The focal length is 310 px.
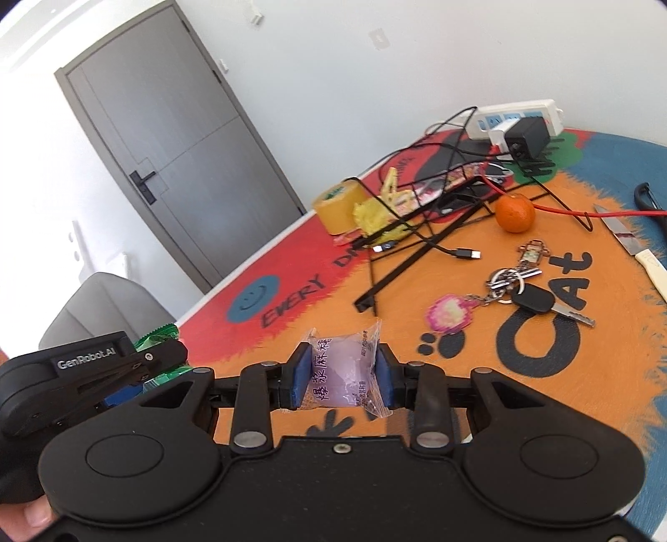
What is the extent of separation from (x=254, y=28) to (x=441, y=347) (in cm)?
133.1

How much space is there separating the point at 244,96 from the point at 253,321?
5.341 feet

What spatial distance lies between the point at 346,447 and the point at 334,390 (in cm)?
7.0

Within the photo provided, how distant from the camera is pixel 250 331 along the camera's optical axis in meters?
0.38

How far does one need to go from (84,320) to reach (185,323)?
620mm

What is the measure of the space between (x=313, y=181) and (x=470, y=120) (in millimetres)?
1255

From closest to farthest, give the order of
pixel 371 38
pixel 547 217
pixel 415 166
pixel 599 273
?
pixel 599 273
pixel 547 217
pixel 415 166
pixel 371 38

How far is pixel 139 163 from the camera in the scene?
1.46 metres

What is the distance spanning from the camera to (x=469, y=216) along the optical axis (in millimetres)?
332

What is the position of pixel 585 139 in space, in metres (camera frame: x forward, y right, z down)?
(0.345, 0.384, -0.216)

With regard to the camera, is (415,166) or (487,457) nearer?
(487,457)

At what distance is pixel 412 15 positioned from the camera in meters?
0.48

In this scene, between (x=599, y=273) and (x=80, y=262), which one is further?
(x=80, y=262)

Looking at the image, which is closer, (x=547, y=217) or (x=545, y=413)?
(x=545, y=413)

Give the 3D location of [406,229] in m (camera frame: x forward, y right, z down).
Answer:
(0.378, 0.079, -0.057)

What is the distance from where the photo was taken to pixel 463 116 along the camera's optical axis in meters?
0.47

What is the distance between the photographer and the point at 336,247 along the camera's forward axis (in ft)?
1.43

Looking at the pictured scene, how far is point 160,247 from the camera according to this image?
1.68m

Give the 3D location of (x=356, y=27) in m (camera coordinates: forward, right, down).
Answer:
(0.617, 0.036, -0.640)

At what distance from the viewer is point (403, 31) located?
0.53 meters

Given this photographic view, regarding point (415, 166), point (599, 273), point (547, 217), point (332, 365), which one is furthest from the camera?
point (415, 166)

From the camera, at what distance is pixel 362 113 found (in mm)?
889

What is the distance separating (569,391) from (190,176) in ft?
6.43
